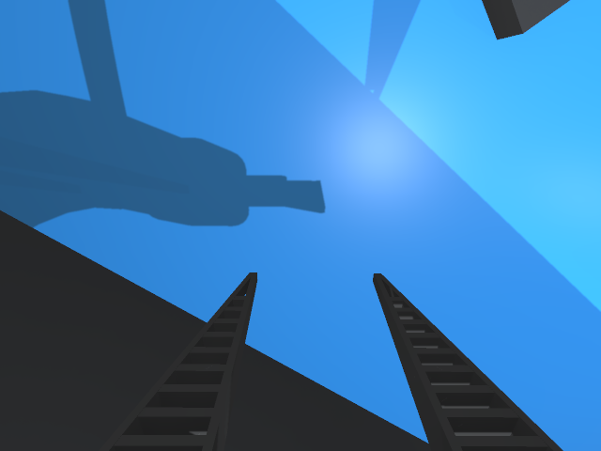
What distance lies between the surface at (129, 200) and the tips of the gripper, in inches?

7 inches

Gripper-to-surface at (112, 157) alignment offset, please. Use inches.

left by 6 inches, up by 2 inches

I'm aiming for the surface at (100, 172): left or right from here?

left

Looking at the wrist feed, should the fingers be moved up or down to point at the surface at (100, 172)?

up

how far ahead of the gripper tips is the surface at (112, 157) along its axis
Use inches.

3 inches

